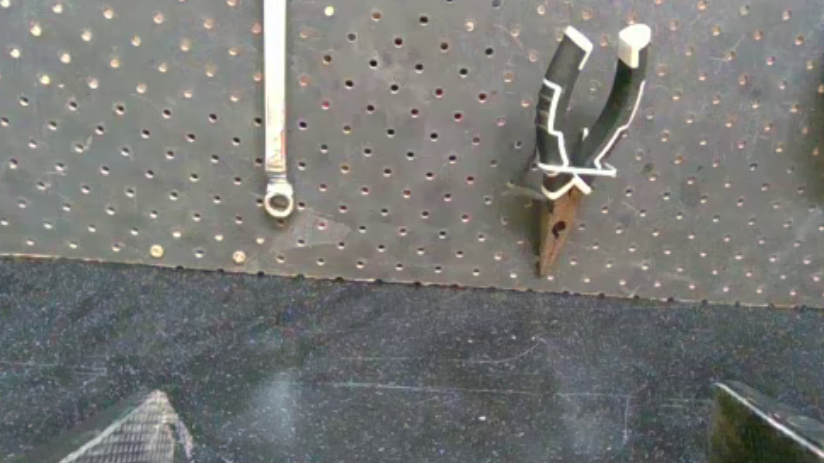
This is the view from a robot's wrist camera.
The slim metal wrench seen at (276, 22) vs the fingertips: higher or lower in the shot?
higher

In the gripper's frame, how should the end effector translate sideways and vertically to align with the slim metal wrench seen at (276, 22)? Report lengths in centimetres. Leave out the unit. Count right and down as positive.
[-10, -4]

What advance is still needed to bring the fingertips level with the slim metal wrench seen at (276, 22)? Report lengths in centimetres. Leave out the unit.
23

